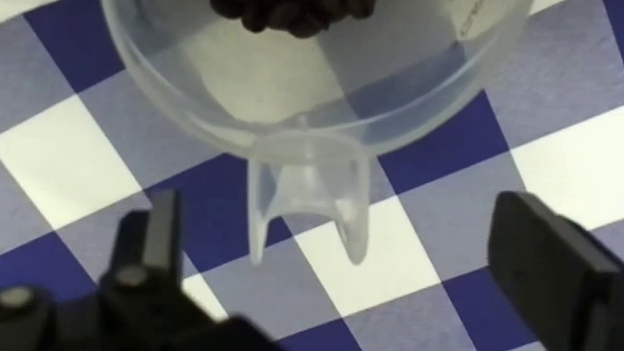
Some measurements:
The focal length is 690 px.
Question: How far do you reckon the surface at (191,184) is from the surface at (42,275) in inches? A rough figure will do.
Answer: ~3 inches.

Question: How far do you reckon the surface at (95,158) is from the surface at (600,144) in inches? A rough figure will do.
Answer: ~7 inches.

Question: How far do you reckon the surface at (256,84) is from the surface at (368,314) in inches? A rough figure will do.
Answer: ~4 inches.

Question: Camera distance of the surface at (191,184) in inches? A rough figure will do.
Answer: ~10 inches.

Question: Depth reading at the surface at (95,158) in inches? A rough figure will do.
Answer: ~9 inches.

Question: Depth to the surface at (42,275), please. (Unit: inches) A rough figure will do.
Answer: ~10 inches.

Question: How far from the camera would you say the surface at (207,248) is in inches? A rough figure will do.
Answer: ~10 inches.

